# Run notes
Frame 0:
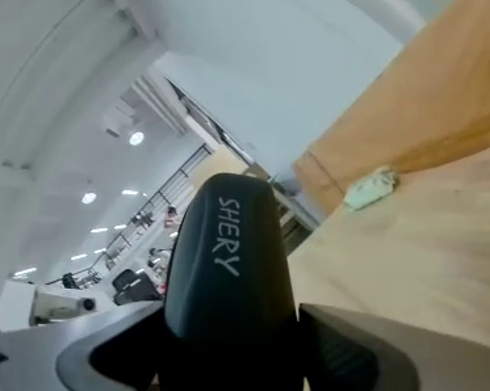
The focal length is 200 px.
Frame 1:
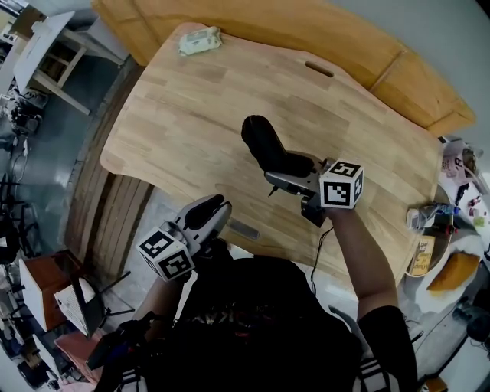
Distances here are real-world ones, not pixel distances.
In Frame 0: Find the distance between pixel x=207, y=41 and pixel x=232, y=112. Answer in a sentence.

The vector from pixel x=207, y=41 to pixel x=232, y=112 has a length of 81 centimeters.

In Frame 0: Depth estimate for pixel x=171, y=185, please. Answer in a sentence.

Relative to the camera, pixel x=171, y=185 sits at a depth of 461 centimeters.

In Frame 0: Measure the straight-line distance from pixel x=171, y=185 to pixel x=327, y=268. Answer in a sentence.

The vector from pixel x=171, y=185 to pixel x=327, y=268 has a length of 462 centimeters.

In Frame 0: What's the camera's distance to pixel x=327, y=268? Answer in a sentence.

The distance from the camera to pixel x=327, y=268 is 47 centimeters.

